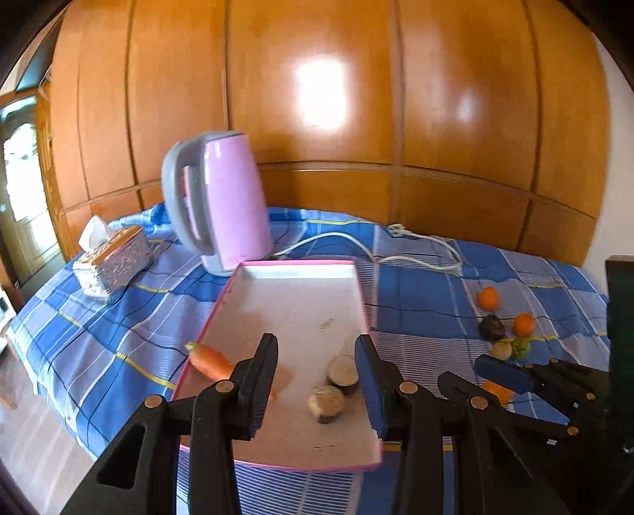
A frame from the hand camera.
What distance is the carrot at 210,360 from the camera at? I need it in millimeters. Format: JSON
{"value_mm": 209}
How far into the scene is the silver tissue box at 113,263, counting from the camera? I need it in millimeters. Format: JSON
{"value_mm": 342}
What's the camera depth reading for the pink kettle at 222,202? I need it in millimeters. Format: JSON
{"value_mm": 334}
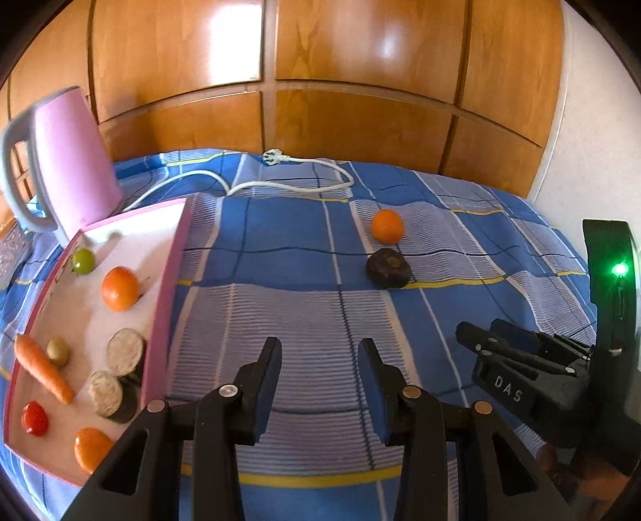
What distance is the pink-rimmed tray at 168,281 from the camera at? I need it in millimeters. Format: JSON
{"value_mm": 172}
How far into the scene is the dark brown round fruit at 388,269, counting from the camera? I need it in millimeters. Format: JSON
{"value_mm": 208}
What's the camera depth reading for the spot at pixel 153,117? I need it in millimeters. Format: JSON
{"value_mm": 308}
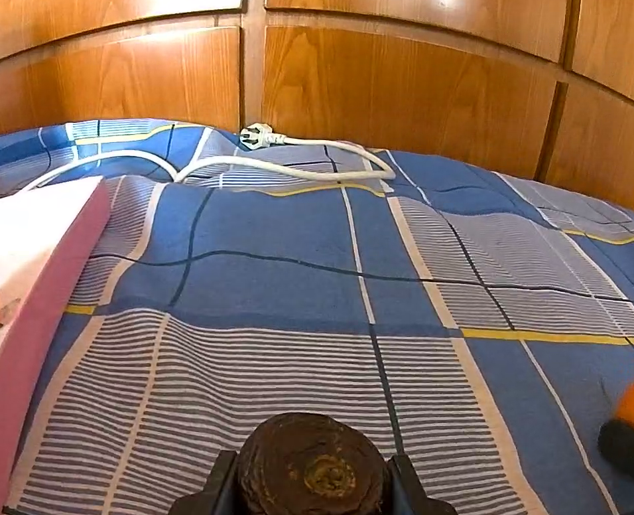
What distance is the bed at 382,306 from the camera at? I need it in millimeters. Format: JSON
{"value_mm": 195}
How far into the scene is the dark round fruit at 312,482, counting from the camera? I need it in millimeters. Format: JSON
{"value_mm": 89}
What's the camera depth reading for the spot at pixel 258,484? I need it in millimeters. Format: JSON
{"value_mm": 87}
